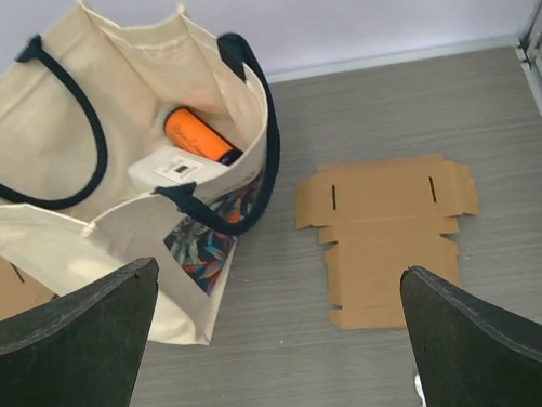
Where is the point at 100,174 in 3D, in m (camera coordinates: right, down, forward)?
(-0.213, -0.035, 0.537)

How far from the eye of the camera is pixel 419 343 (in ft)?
0.418

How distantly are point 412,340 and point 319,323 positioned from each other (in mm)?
377

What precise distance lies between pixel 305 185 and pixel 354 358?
235 millimetres

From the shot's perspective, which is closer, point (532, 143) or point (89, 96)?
point (89, 96)

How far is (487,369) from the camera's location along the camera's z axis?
8.5 centimetres

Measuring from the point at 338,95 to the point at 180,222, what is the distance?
0.355 meters

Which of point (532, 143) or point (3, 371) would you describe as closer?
point (3, 371)

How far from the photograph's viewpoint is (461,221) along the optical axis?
52.1 cm

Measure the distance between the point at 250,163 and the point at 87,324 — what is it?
0.966 feet

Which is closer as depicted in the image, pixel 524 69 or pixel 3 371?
pixel 3 371

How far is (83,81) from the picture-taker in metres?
0.495

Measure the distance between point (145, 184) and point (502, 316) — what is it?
1.650 feet

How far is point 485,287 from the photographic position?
0.479 meters

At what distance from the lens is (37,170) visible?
0.494m

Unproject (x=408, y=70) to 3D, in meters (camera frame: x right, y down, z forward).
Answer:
(0.212, -0.204, 0.652)

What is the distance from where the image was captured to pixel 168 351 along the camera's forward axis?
1.704 ft

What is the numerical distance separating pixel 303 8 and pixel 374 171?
0.262 metres

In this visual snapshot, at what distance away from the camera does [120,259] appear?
354 mm

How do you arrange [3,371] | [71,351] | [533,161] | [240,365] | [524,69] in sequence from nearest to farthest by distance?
1. [3,371]
2. [71,351]
3. [240,365]
4. [533,161]
5. [524,69]

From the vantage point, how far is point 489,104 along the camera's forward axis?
59.5 cm

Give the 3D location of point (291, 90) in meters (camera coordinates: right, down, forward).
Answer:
(0.033, -0.178, 0.677)

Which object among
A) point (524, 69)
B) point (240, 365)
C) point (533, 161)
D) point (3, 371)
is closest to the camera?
point (3, 371)
